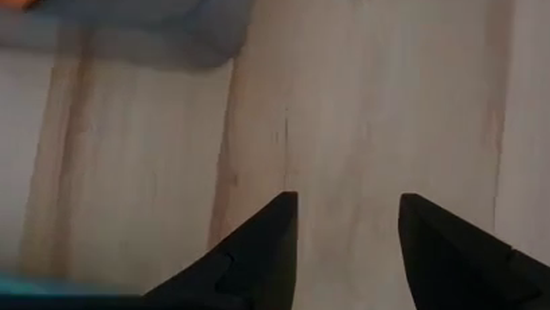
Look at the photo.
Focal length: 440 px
Question: Which lies at the greater depth: the spot at pixel [231, 20] or the spot at pixel [521, 293]?
Answer: the spot at pixel [231, 20]

Question: Can you estimate how far the spot at pixel [231, 20] is from the spot at pixel [10, 227]?
Answer: ~0.147 m

Question: Along the viewing direction, how far away is the spot at pixel [10, 227]?
Answer: ~0.222 m

